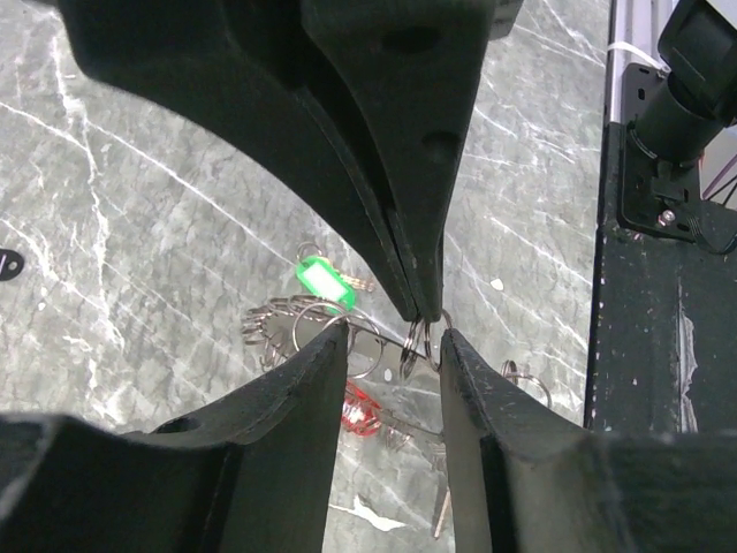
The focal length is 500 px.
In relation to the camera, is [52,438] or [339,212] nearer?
[52,438]

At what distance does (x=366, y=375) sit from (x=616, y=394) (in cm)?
17.2

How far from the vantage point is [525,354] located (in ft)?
1.107

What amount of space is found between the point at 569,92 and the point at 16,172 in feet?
1.526

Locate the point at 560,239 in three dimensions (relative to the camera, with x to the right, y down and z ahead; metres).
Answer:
(0.152, -0.030, 0.382)

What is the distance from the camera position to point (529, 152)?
0.421 meters

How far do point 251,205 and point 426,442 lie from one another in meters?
0.212

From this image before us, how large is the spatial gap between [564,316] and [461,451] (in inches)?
11.66

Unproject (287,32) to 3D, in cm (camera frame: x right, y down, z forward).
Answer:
(-1.1, -3.4, 7.1)

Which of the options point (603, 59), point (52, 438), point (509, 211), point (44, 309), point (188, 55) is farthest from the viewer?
point (603, 59)

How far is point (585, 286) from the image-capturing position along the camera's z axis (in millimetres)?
365

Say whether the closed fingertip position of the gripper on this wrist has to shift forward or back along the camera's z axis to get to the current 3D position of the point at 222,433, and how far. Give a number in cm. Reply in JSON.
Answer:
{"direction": "back", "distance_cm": 7.5}

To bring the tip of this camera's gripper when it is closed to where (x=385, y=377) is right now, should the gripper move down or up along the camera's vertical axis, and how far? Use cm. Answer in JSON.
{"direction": "down", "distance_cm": 4.7}

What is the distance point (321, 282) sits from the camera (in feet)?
1.148

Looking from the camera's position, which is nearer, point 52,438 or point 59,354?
point 52,438

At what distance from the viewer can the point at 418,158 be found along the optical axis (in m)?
0.095

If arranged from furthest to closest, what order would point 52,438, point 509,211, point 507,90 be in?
point 507,90, point 509,211, point 52,438

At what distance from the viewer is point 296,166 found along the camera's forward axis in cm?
9.8

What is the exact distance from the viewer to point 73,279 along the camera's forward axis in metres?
0.347

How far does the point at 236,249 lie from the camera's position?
0.364 meters

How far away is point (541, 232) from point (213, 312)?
0.251 metres

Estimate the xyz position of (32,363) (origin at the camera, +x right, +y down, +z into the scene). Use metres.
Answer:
(-0.204, 0.053, 0.320)

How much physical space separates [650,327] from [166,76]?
37.3 cm

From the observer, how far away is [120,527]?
43 millimetres

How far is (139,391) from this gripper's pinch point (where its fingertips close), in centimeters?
22.7

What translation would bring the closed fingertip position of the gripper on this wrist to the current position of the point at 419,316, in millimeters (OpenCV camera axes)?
(8, -6, 2)

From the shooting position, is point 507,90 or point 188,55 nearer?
point 188,55
